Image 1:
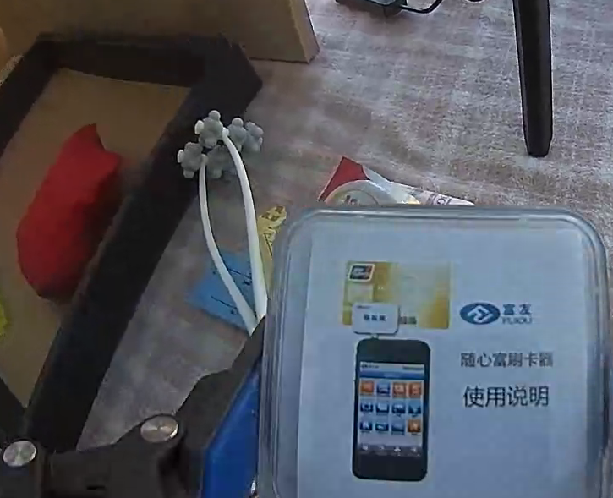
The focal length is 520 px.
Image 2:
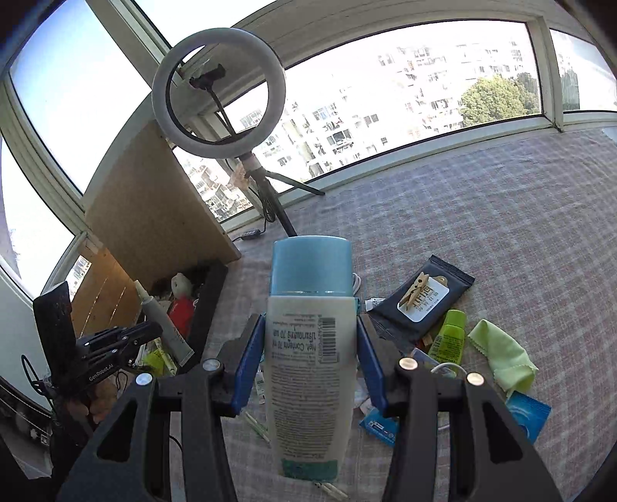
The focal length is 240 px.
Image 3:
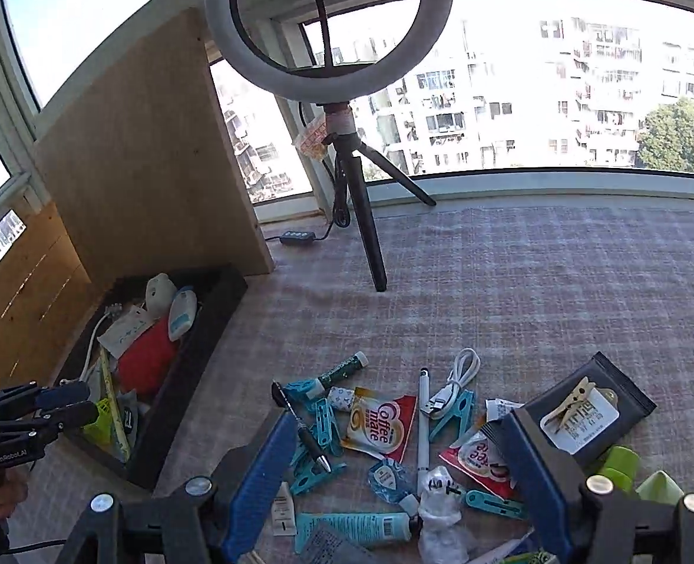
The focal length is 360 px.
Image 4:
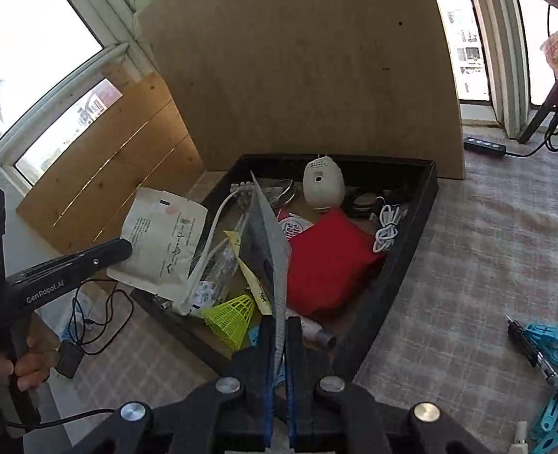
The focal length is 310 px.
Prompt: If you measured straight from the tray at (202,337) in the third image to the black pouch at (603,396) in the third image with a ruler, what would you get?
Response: 454 mm.

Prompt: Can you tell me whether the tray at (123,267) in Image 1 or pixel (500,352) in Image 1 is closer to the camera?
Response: Pixel (500,352) in Image 1.

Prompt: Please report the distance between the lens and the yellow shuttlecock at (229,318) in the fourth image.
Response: 328 mm.

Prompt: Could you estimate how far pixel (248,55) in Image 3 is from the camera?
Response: 333 mm.

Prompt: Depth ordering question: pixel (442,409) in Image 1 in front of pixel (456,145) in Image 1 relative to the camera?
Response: Yes.

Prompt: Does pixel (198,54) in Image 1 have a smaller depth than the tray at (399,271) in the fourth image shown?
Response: No.

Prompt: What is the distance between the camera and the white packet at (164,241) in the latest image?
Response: 277 mm.

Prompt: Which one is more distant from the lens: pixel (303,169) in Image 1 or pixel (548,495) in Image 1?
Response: Pixel (303,169) in Image 1.

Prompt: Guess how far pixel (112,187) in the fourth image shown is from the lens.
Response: 590 mm.

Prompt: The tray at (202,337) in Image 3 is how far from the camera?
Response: 445 mm.

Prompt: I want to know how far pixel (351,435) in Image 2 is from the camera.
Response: 226 mm.

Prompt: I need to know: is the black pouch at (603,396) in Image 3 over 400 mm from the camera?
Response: No.

